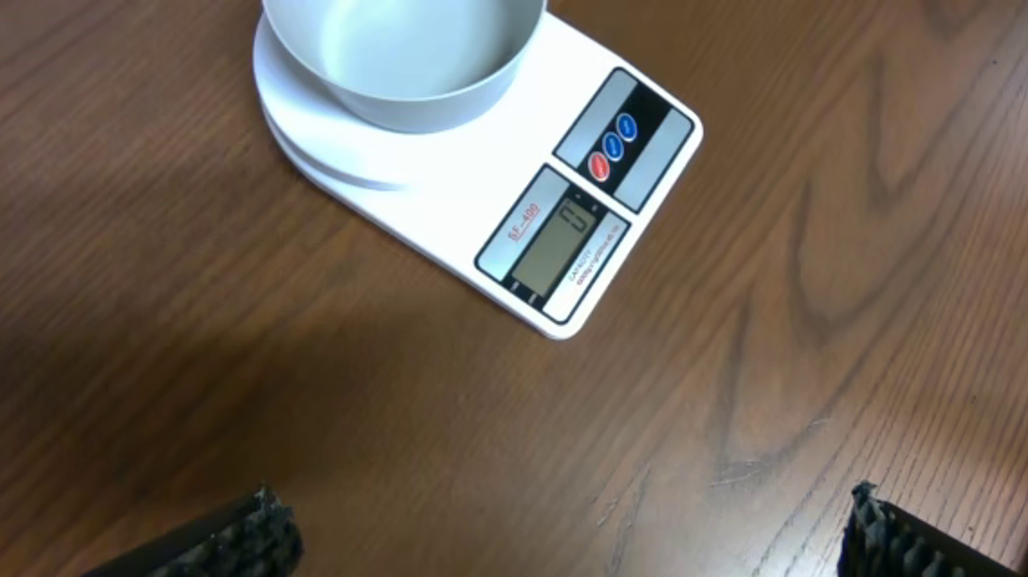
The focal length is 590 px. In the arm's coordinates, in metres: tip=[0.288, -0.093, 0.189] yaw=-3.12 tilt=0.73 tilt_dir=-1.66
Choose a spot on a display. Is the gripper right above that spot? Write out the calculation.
Display: at (567, 228)
Spot straight below the gripper: (531, 500)
Error right in the image ≈ 0.014 m
Error up in the image ≈ 0.136 m
Image right, in the arm's axes = (cos(yaw), sin(yaw)) = (cos(-3.12), sin(-3.12)) = (-1.000, -0.022)
Image up, in the arm's axes = (-sin(yaw), cos(yaw)) = (0.022, -1.000)
Move = error right × image right + error up × image up = 0.014 × (-1.000, -0.022) + 0.136 × (0.022, -1.000) = (-0.011, -0.136) m
New position = tip + move = (0.288, -0.093) + (-0.011, -0.136) = (0.277, -0.229) m
Length of the move = √((-0.011)² + (-0.136)²) = 0.136 m
Lined up (within 0.02 m)? 0.136 ≥ 0.02, so no
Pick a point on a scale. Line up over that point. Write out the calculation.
Scale: at (520, 195)
Spot straight below the gripper: (531, 500)
Error right in the image ≈ -0.011 m
Error up in the image ≈ 0.150 m
Image right, in the arm's axes = (cos(yaw), sin(yaw)) = (cos(-3.12), sin(-3.12)) = (-1.000, -0.022)
Image up, in the arm's axes = (-sin(yaw), cos(yaw)) = (0.022, -1.000)
Move = error right × image right + error up × image up = -0.011 × (-1.000, -0.022) + 0.150 × (0.022, -1.000) = (0.014, -0.150) m
New position = tip + move = (0.288, -0.093) + (0.014, -0.150) = (0.302, -0.243) m
Length of the move = √(0.014² + (-0.150)²) = 0.151 m
Lined up to begin with (within 0.02 m)? 0.151 ≥ 0.02, so no
